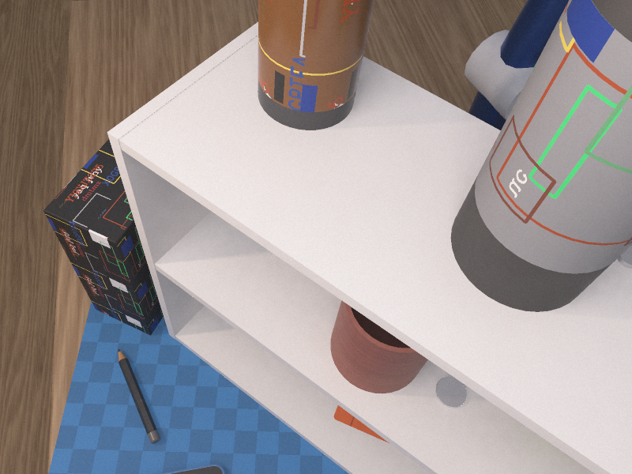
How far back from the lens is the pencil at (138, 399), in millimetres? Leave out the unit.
523
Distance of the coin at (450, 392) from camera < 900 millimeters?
yes
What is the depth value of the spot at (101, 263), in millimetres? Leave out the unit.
467
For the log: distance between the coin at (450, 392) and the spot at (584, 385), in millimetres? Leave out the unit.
146
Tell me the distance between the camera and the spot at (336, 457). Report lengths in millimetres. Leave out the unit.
512
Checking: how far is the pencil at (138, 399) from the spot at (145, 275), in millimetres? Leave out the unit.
121
